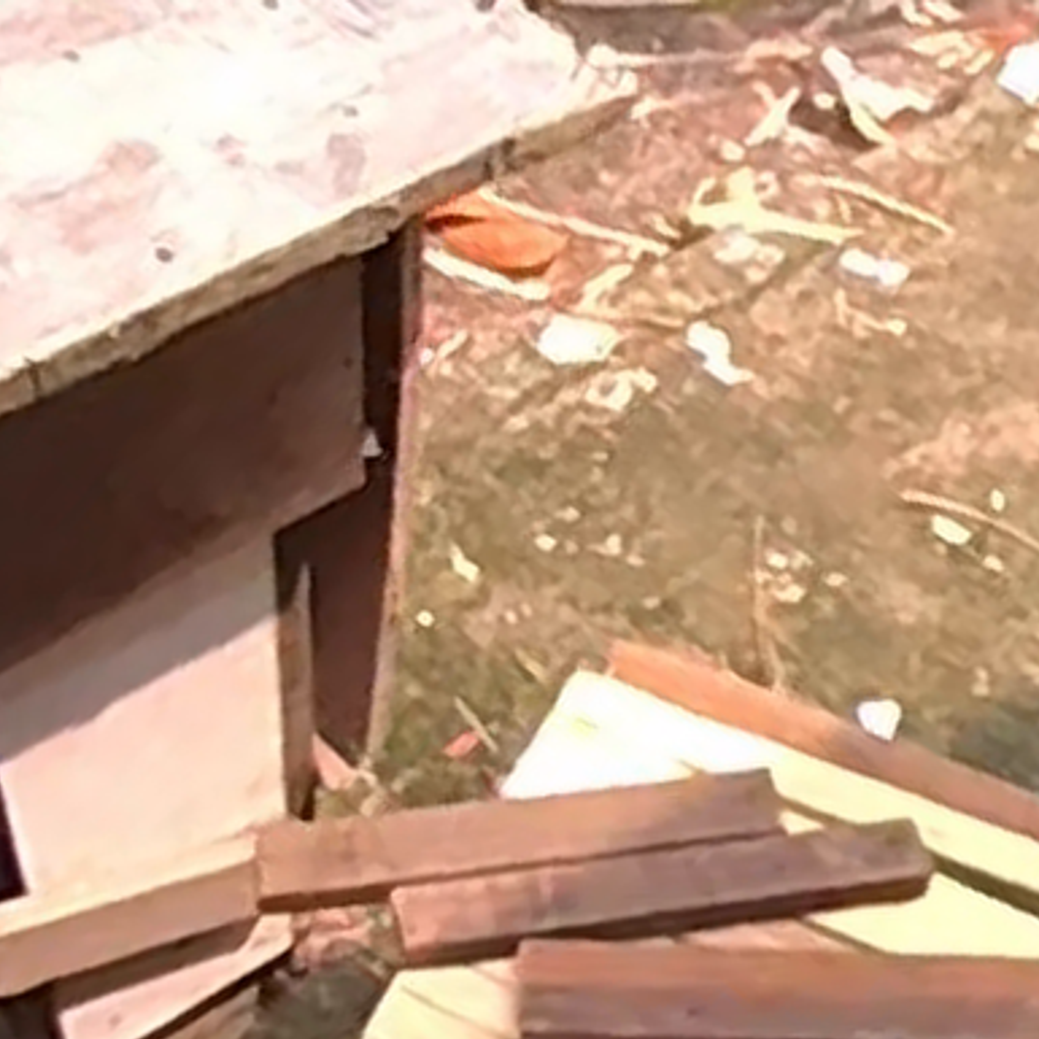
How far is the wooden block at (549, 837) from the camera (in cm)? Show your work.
Endpoints: (257, 870), (778, 807)
True span: about 24.4 cm
Span in pixels = sqrt((778 - 257)^2 + (870 - 807)^2) = 525 px
Focal length: about 1970 px
Depth = focal length * true span / span in pixels = 1970 * 24.4 / 525 = 91.6 cm
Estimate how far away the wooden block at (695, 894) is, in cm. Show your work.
Endpoints: (398, 931), (931, 853)
True span: about 24.1 cm
Span in pixels = sqrt((931 - 398)^2 + (931 - 853)^2) = 539 px
Depth = focal length * true span / span in pixels = 1970 * 24.1 / 539 = 88.1 cm
